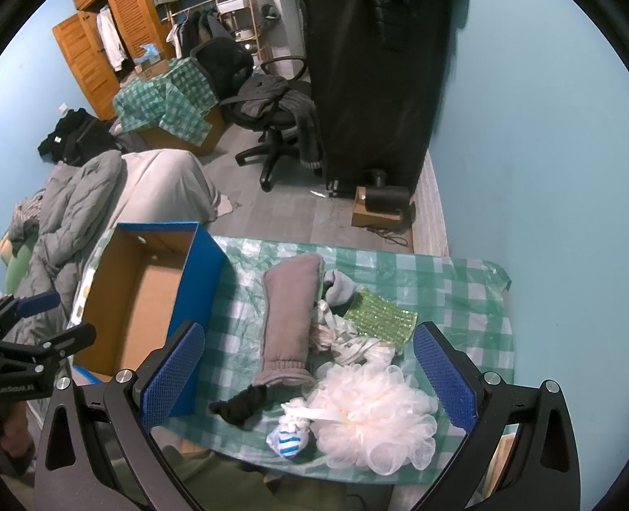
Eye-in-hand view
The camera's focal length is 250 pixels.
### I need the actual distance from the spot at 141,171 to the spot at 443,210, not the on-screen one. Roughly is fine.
Close to 141 centimeters.

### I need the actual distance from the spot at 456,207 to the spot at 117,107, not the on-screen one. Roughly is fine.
Close to 220 centimeters.

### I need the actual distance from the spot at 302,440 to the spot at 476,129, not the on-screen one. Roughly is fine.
Close to 76 centimeters.

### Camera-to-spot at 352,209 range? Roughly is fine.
Around 137 centimeters.

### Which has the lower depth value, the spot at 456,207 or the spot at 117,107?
The spot at 456,207 is closer to the camera.

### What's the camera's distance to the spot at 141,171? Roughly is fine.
Roughly 104 centimeters from the viewpoint.

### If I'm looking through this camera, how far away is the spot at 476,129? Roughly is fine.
I'd estimate 50 centimeters.

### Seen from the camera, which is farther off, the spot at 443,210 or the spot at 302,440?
The farther one is the spot at 443,210.

